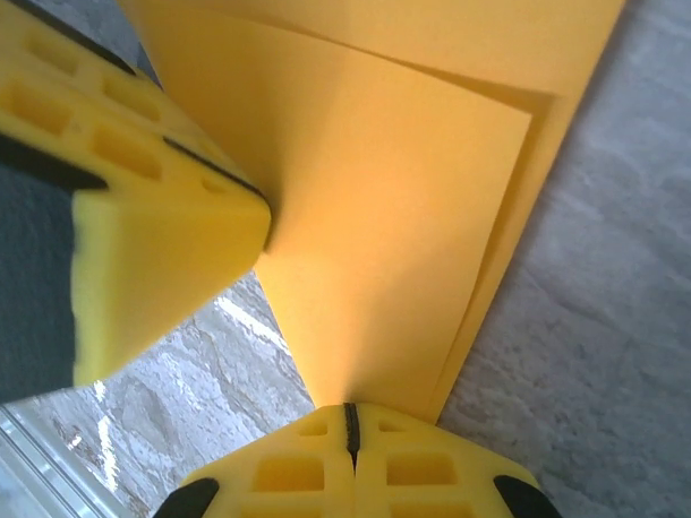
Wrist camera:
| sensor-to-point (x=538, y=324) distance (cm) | 6.6 |
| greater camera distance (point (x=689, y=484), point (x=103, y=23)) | point (x=103, y=23) |
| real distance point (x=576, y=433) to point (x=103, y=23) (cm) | 12.5 |
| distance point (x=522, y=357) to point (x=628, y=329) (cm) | 1.6 |
